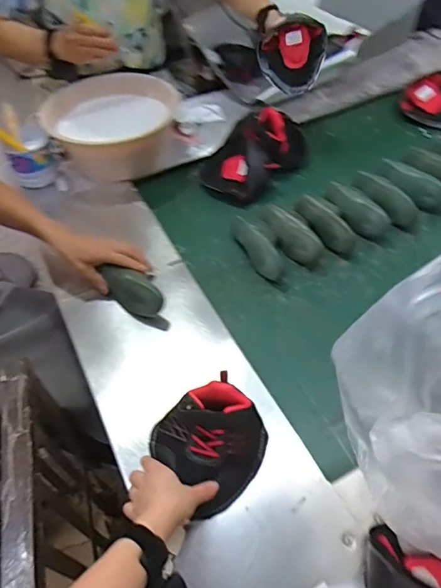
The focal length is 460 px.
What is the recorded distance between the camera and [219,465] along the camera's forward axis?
24.24 inches

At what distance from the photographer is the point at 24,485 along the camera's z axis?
22.54 inches

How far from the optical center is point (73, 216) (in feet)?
3.384

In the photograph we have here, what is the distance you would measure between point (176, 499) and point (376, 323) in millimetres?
292

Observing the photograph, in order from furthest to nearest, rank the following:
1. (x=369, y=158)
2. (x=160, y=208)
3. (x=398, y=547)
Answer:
(x=369, y=158) > (x=160, y=208) > (x=398, y=547)

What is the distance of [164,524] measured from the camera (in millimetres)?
488

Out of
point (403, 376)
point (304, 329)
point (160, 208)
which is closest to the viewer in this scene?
point (403, 376)

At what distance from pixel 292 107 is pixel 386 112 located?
253mm

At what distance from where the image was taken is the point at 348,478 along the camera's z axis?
0.625m

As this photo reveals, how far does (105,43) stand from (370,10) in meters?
0.970

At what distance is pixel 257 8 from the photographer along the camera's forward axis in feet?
3.838

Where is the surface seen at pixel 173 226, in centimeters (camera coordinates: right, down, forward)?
(-10.1, -14.4, 98.1)

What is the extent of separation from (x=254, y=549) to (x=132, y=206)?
28.13 inches

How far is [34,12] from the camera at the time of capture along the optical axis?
1029mm

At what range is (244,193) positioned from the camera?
1016mm

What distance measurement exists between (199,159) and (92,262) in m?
0.436

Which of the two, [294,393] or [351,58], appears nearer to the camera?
[294,393]

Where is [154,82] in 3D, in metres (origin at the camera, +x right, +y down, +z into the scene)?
(-0.156, -0.497, 1.084)

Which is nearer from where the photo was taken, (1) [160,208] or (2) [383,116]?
(1) [160,208]

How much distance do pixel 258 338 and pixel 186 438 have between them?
9.75 inches

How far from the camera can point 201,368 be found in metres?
0.785

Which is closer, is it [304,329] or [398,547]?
[398,547]

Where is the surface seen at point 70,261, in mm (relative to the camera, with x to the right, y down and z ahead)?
(-268, -58, 822)
